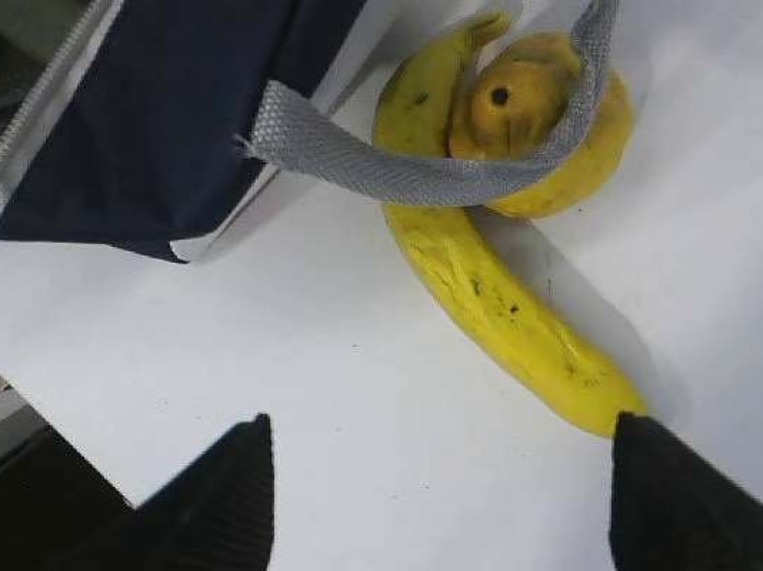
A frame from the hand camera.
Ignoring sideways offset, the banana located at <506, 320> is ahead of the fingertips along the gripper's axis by 6.5 in.
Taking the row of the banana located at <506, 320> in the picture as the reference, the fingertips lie below it.
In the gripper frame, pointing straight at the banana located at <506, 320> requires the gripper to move down.
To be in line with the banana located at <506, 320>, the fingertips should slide 1.2 in right.
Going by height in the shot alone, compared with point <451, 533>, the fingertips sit higher.
